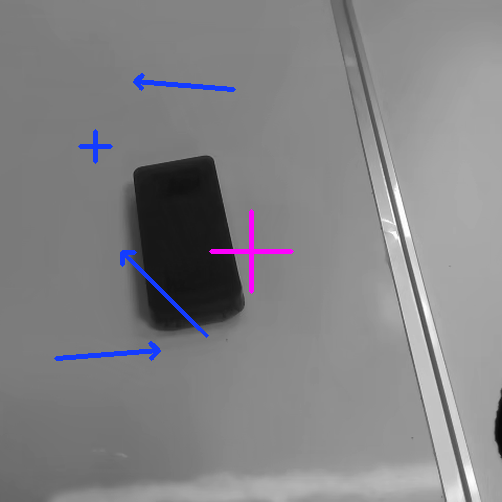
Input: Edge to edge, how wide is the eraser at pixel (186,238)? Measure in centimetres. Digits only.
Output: 5.5
